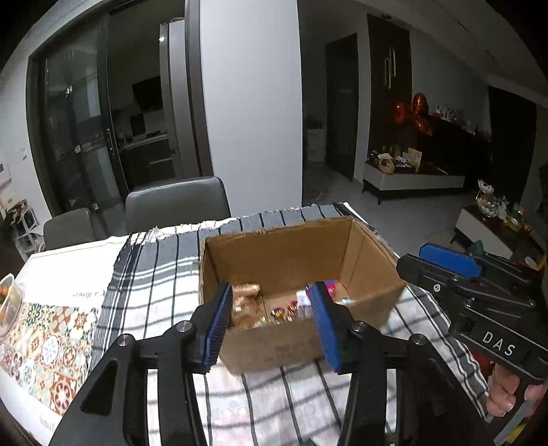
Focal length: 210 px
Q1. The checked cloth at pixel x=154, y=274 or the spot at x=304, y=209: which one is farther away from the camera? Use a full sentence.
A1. Comparing how far the checked cloth at pixel x=154, y=274 and the spot at x=304, y=209 are from the camera, the farther is the spot at x=304, y=209.

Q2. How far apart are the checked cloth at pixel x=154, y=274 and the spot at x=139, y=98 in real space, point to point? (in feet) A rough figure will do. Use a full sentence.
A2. distance from the checked cloth at pixel x=154, y=274 to the spot at x=139, y=98 is roughly 11 ft

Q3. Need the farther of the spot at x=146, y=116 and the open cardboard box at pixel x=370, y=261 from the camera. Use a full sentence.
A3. Ranking the spot at x=146, y=116 and the open cardboard box at pixel x=370, y=261 by depth, the farther comes out as the spot at x=146, y=116.

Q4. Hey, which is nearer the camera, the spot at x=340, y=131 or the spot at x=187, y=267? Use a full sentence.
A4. In the depth comparison of the spot at x=340, y=131 and the spot at x=187, y=267, the closer one is the spot at x=187, y=267.

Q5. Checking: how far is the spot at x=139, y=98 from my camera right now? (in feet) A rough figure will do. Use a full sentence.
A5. The range from the camera to the spot at x=139, y=98 is 8 ft.

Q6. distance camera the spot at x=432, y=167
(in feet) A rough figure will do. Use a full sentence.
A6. Measured from the camera, the spot at x=432, y=167 is 7 ft away.

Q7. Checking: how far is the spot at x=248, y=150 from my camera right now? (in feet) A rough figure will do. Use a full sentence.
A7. In this image, the depth of the spot at x=248, y=150 is roughly 4 ft.

